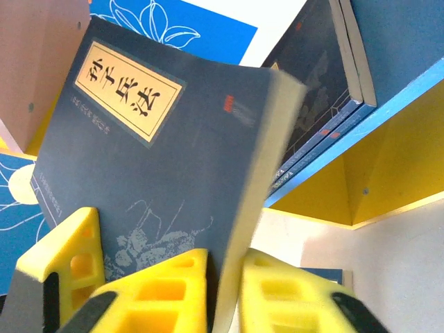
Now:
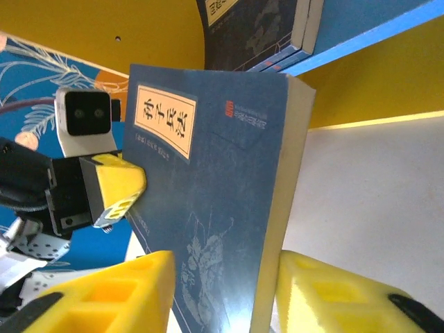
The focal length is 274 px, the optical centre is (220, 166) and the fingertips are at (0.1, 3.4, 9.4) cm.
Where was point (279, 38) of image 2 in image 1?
[333, 101]
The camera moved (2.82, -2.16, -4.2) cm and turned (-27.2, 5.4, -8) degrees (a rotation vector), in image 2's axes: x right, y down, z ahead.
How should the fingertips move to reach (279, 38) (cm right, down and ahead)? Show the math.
Same point in image 1: (333, 101)
Lens distortion: small
Corrected for the turn = (333, 101) rotated by (27.2, -5.4, 8) degrees = (347, -40)
Disparity in y = -40 - 38 = -78 px
Pixels from centre = -40 - 166 = -206 px
Depth = (focal length * move down - pixels from centre * move ahead) / disparity = (274 * (-2.16) - (-206) * (-4.2)) / (-78) = (-591.84 - 865.2) / (-78) = -1457.04 / (-78) = 18.7 cm
Right of the camera = (x - centre x) * depth / focal length = (279 - 220) * 18.7 / 274 = 4.0 cm
Down from the camera = (y - centre y) * depth / focal length = (38 - 166) * 18.7 / 274 = -8.7 cm
From the fingertips = (right, down, depth) - fingertips = (4.0, -8.7, 18.7) - (0.1, 3.4, 9.4) = (3.9, -12.1, 9.3) cm
Between the fingers? no
